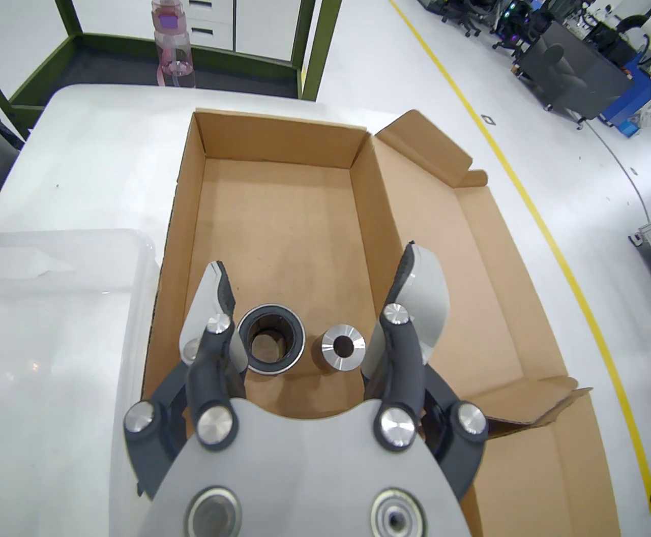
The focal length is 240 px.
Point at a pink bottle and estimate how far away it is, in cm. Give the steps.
Location: (172, 46)
Edge pixels: (155, 45), (190, 42)
Size in the image = √((190 − 155)² + (45 − 42)²) = 35 px
Physical size ≈ 7.8 cm
Distance from the camera = focal length × physical size / size in the image = 240 × 7.8 / 35 = 53.5 cm
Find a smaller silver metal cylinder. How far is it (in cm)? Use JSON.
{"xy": [344, 361], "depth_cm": 20.3}
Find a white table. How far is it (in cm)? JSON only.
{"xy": [101, 127], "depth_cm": 32.0}
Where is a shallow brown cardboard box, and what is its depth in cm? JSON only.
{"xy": [275, 218], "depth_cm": 30.7}
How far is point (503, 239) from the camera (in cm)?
37.5
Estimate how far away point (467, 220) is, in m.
0.392
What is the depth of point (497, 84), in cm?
227.7
